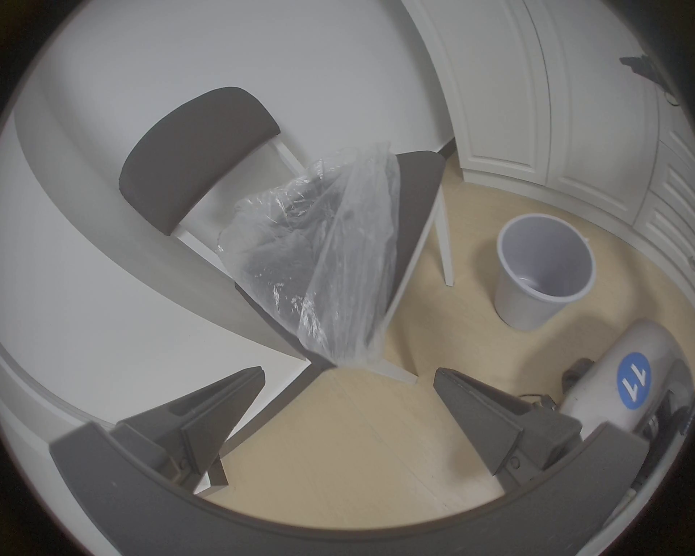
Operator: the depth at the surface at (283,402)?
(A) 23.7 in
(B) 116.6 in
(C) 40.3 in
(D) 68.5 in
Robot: (A) 23.7 in
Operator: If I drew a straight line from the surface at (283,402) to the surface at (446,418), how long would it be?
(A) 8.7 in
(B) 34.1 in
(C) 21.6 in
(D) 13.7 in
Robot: (C) 21.6 in
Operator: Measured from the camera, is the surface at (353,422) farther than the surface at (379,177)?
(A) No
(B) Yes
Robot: (B) Yes
